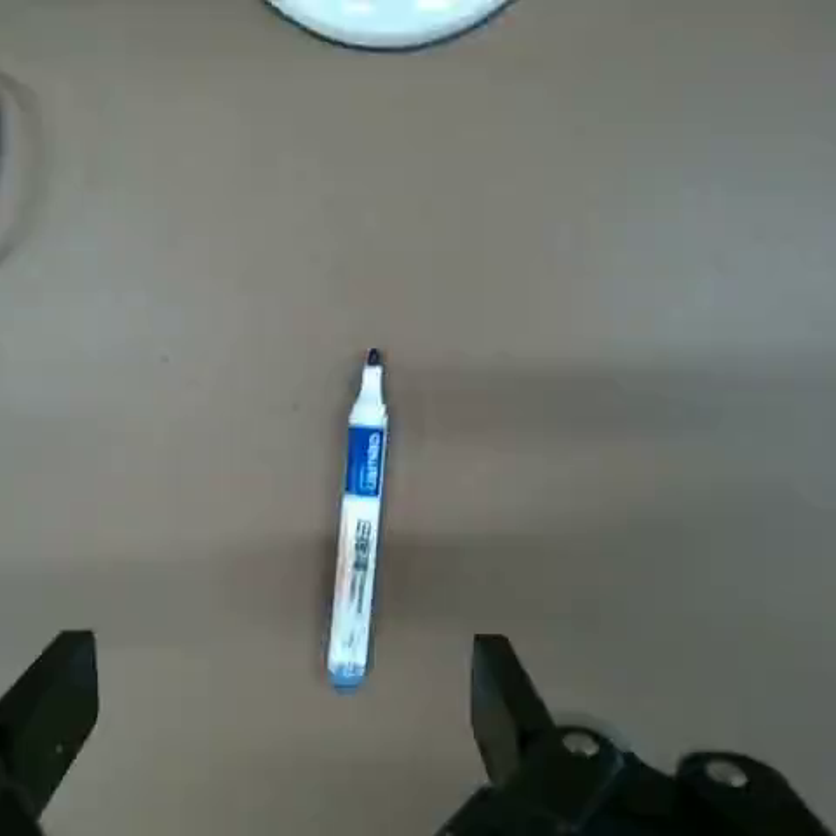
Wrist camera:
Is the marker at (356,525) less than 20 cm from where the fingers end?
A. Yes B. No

A. Yes

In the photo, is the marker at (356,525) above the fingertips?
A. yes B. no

A. yes

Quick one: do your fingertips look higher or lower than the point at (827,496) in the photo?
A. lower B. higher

A. lower

